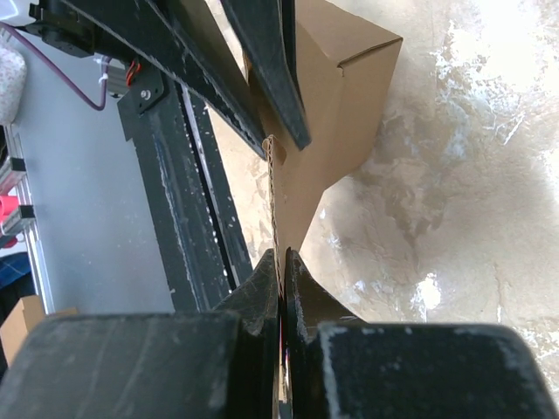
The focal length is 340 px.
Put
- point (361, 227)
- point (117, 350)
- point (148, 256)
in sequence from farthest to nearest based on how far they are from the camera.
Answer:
point (148, 256) > point (361, 227) > point (117, 350)

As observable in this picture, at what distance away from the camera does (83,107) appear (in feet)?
1.95

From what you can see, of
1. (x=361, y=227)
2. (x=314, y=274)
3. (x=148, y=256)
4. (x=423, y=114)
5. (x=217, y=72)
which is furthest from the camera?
(x=148, y=256)

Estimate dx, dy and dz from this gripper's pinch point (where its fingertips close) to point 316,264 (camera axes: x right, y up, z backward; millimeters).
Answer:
(32, -32, -198)

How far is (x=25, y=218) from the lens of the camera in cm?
74.6

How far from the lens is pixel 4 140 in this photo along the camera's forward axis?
768 millimetres

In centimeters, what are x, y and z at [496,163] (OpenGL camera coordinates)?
(15.6, 3.8, -25.3)

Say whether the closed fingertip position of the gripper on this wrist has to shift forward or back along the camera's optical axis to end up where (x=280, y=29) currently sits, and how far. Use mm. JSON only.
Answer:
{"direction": "back", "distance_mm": 48}

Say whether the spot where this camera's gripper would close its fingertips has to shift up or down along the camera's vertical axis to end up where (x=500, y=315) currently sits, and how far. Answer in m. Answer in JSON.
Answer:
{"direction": "down", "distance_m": 0.058}

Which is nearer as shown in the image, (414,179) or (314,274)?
(414,179)

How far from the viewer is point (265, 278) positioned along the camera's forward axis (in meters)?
0.11

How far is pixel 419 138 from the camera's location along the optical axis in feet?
0.93

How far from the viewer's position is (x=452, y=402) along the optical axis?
29mm

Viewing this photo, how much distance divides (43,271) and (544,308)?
870 mm

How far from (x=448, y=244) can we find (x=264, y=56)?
230mm

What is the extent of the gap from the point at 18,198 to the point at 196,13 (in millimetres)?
912

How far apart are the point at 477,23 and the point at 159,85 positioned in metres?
0.38

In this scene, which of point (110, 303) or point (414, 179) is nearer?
point (414, 179)

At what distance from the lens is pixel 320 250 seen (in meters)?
0.34

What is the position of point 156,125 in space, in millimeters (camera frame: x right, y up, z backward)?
(-180, 125, -476)

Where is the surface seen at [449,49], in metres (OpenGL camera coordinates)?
(0.128, 0.130, -0.266)

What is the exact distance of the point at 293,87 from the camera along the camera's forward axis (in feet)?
0.39

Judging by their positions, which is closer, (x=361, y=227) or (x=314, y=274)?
(x=361, y=227)

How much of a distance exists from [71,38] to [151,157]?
0.538ft

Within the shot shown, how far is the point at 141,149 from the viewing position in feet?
1.64

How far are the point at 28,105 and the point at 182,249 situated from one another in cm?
57.1

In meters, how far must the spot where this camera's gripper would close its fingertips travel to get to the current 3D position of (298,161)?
0.04
